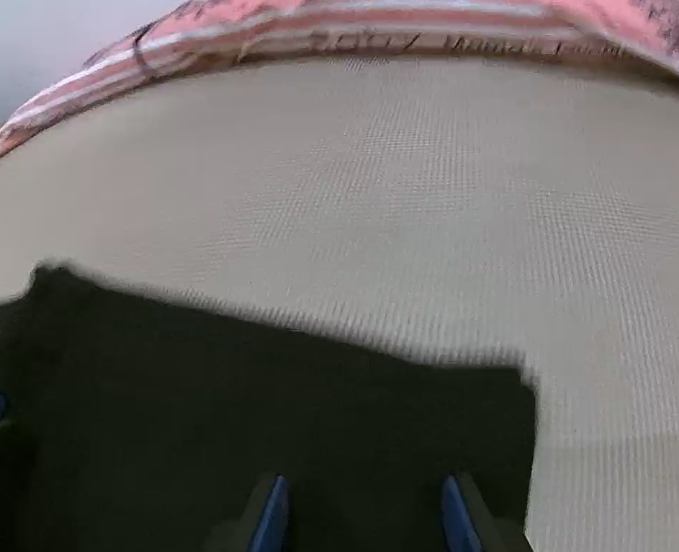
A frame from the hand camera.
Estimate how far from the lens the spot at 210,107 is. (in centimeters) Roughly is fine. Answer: 36 centimeters or so.
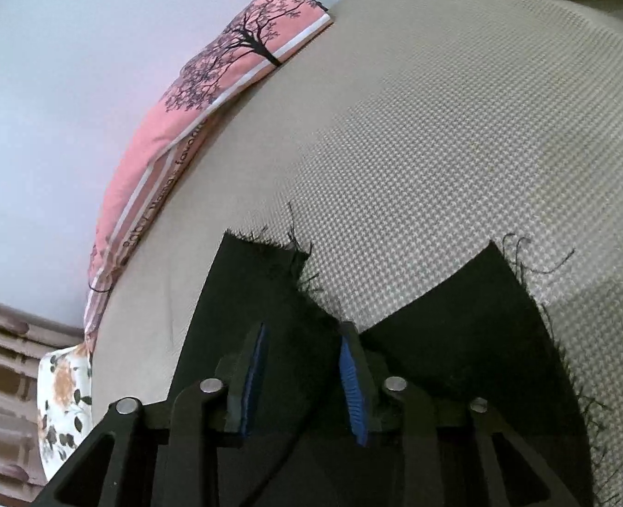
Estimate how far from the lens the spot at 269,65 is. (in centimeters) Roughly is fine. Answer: 28 centimeters or so.
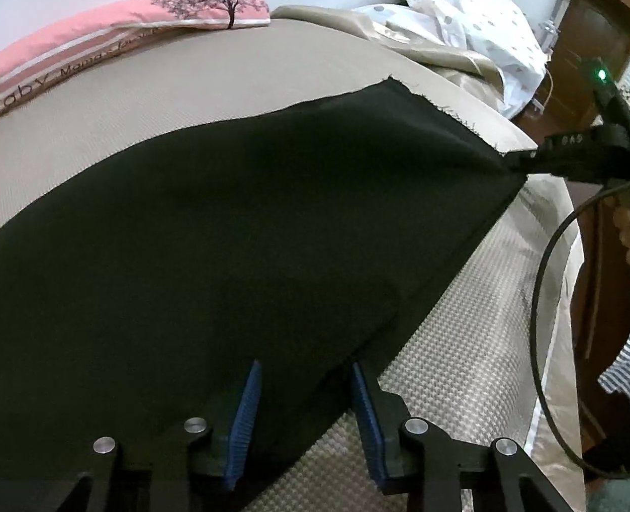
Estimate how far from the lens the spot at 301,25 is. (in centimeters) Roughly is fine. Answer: 49 centimeters or so.
